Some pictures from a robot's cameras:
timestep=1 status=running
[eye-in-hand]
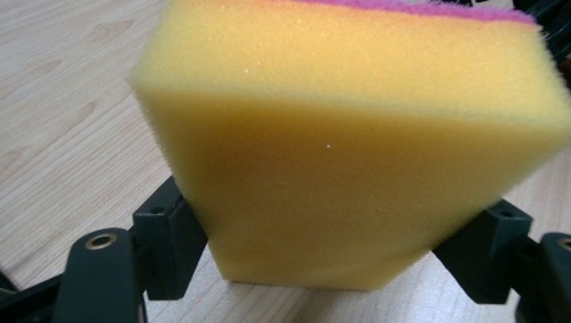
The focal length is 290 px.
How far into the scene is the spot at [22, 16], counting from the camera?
Approximately 24.4 cm.
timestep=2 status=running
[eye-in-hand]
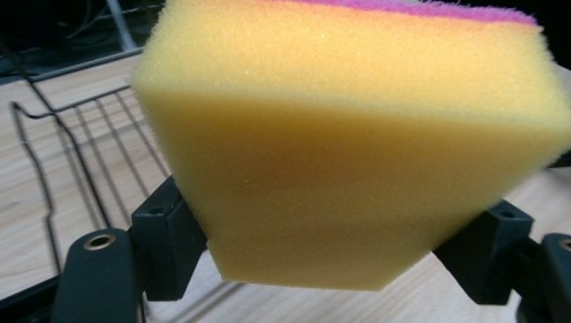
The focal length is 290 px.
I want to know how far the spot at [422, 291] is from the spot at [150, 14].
Approximately 184.9 cm.
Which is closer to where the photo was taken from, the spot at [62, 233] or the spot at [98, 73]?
The spot at [62, 233].
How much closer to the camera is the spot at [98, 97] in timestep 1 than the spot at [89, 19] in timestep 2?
119.2 cm.
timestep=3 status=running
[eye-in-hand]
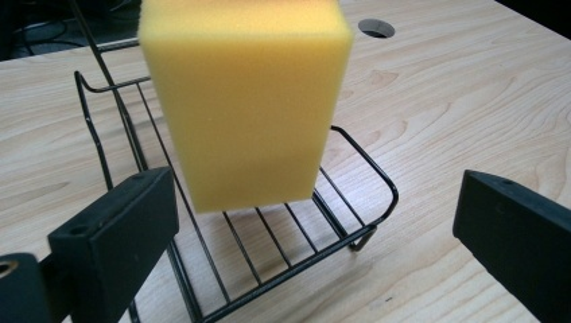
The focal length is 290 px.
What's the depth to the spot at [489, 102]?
Approximately 31.2 cm.
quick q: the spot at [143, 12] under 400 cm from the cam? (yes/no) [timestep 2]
Yes.
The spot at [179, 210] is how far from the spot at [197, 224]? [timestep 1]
Approximately 1.0 cm.
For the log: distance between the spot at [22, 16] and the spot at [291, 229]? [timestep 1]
Approximately 31.2 cm.
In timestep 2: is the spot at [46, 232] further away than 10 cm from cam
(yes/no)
Yes.
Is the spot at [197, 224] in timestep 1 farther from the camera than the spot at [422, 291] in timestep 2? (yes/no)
No.
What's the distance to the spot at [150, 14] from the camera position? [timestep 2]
Approximately 158.7 cm.
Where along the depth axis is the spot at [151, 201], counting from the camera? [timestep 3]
Approximately 7.7 cm.
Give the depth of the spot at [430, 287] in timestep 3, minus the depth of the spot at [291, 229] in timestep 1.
11.7 cm.
